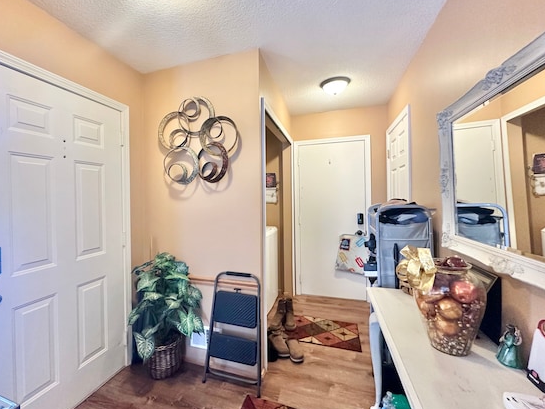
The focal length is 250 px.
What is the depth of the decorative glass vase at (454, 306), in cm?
93.0
